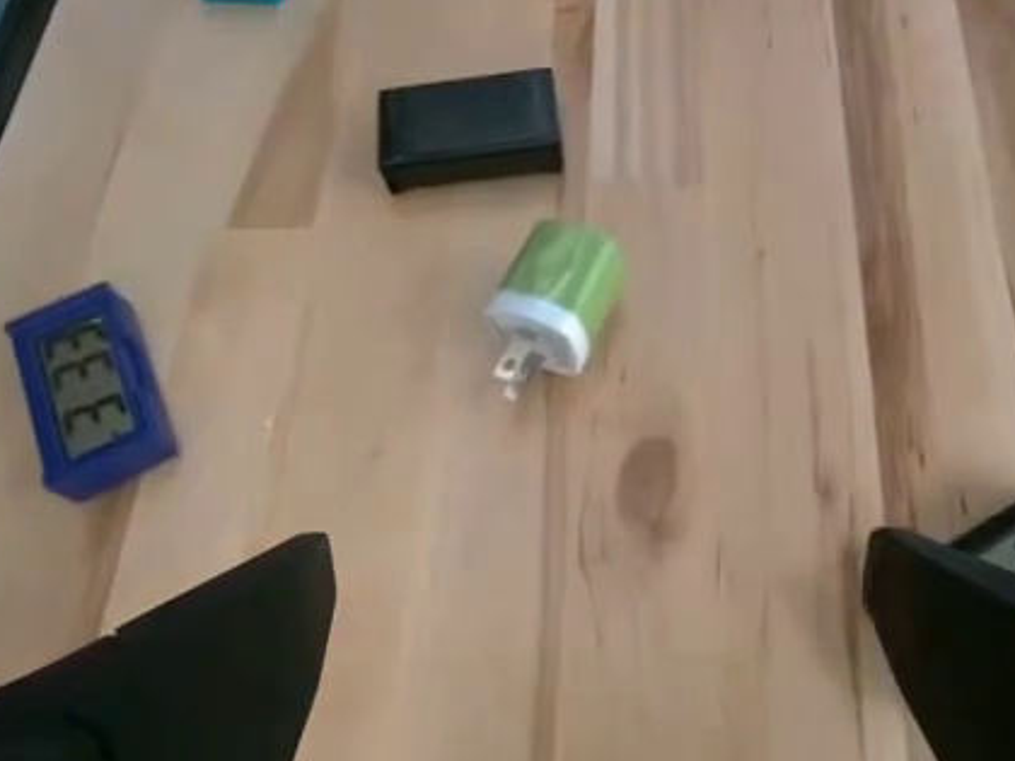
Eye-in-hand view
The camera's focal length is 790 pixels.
Prompt: Edge to edge, how wide is the blue little clock at [83, 361], in cm? Just the number.
Response: 3.8

Prompt: What's the distance to the blue little clock at [83, 361] from the camera position, in cm? Just the number.
Response: 24.4

